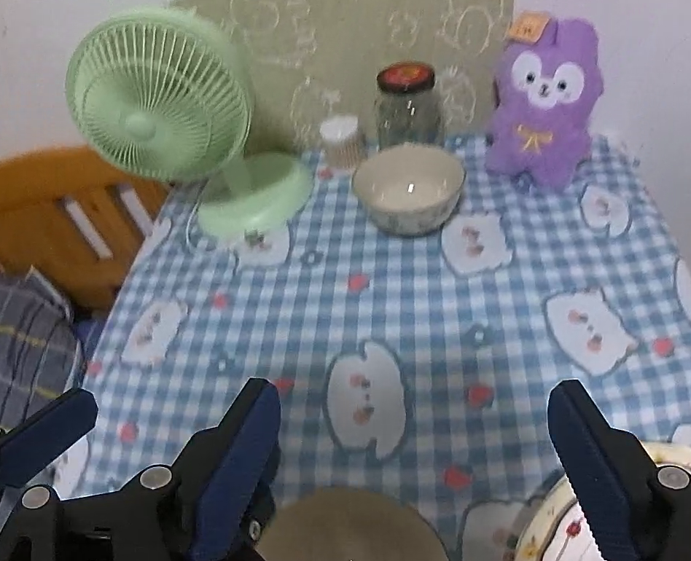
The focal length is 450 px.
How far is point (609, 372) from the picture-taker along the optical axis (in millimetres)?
355

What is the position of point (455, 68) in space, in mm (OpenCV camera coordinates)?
(141, -287, 544)

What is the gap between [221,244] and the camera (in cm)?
57.2

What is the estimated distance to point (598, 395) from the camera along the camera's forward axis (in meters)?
0.343

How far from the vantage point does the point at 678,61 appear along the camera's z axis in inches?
18.06

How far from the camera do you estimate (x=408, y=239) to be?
516mm

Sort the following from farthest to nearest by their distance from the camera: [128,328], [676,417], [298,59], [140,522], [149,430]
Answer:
1. [298,59]
2. [128,328]
3. [149,430]
4. [676,417]
5. [140,522]

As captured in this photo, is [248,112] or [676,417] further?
[248,112]

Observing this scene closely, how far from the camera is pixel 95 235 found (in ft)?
2.799

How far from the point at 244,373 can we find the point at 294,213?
230mm

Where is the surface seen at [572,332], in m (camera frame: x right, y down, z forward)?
(0.217, 0.052, 0.392)

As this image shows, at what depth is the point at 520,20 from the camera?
18.06 inches

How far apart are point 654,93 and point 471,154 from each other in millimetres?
307

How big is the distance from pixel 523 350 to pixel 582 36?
1.253 ft

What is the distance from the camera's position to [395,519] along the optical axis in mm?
260

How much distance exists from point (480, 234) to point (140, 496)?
0.475 meters

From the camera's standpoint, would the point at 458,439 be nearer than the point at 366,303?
Yes

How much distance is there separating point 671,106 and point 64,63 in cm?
96.3

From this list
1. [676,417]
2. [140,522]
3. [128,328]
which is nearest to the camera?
[140,522]

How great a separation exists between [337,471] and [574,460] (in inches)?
11.85

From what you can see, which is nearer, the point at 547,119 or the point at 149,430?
the point at 149,430

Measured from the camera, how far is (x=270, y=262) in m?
0.534

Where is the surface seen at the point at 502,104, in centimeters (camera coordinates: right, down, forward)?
(19.2, -22.2, 50.8)
